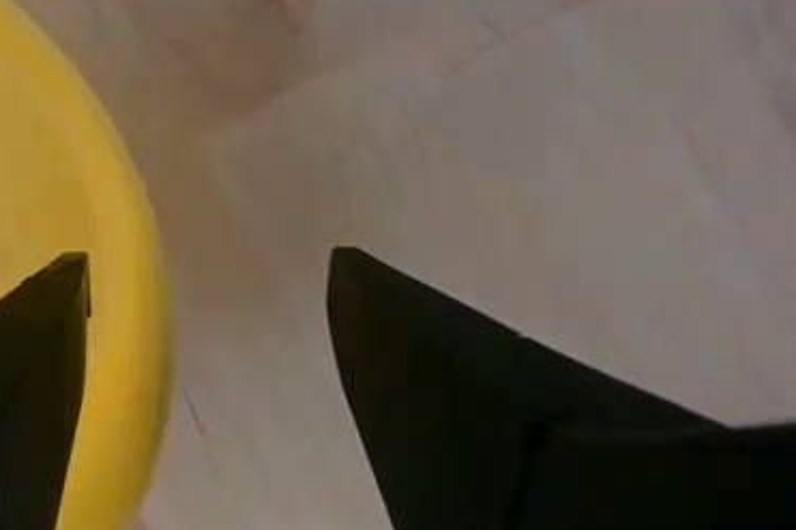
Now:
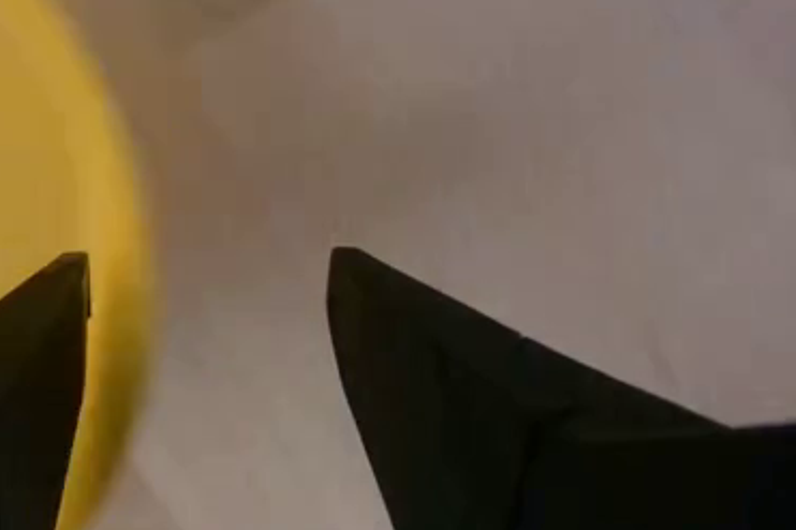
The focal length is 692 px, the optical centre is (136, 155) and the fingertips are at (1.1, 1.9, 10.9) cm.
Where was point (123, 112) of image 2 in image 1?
[136, 163]
